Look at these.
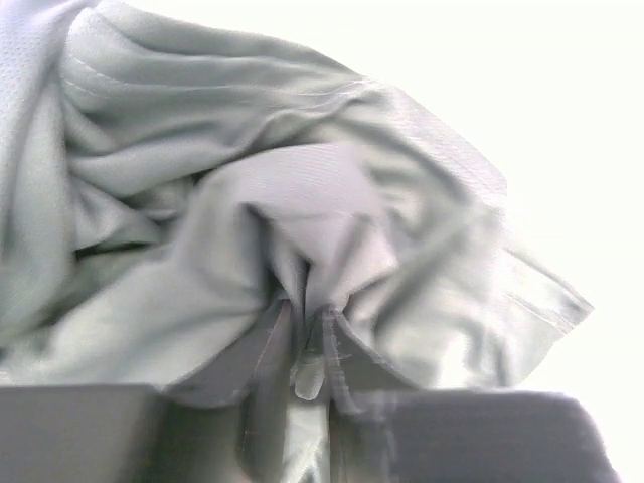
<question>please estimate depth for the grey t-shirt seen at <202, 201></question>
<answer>Approx. 135 millimeters.</answer>
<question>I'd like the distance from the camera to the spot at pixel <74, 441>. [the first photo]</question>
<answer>Approx. 31 millimeters.</answer>
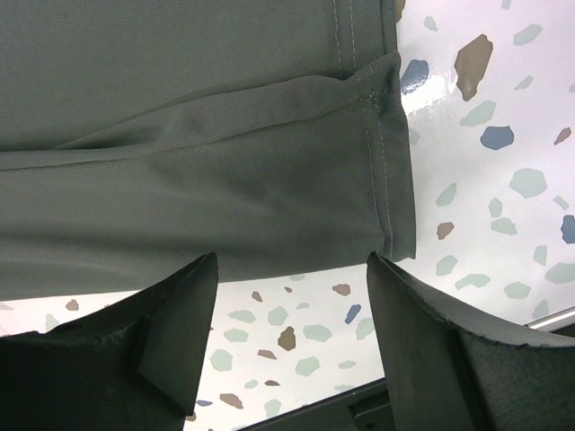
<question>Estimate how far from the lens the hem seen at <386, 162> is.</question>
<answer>Approx. 171 millimeters.</answer>
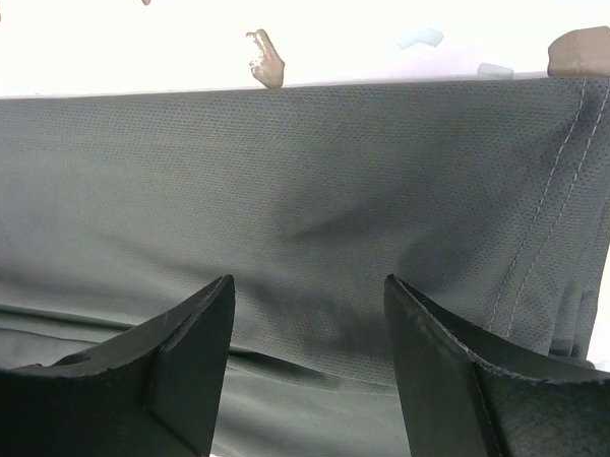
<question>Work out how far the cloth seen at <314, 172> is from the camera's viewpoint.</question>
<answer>Approx. 150 millimeters.</answer>
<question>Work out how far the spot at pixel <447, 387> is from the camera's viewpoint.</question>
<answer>Approx. 80 millimeters.</answer>
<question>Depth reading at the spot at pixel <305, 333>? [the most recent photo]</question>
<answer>Approx. 177 millimeters.</answer>
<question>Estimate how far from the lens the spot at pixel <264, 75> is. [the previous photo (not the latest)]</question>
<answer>Approx. 160 millimeters.</answer>
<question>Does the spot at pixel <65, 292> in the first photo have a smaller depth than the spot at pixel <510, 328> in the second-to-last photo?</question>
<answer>No.</answer>
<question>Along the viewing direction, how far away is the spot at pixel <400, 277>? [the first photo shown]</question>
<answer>Approx. 172 millimeters.</answer>
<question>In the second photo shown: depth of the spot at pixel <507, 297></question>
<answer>Approx. 211 millimeters.</answer>
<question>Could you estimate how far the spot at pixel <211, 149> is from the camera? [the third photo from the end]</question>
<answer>Approx. 139 millimeters.</answer>
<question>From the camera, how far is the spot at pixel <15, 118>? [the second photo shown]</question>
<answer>Approx. 171 millimeters.</answer>
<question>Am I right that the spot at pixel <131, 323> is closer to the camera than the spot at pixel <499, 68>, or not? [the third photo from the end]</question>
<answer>Yes.</answer>
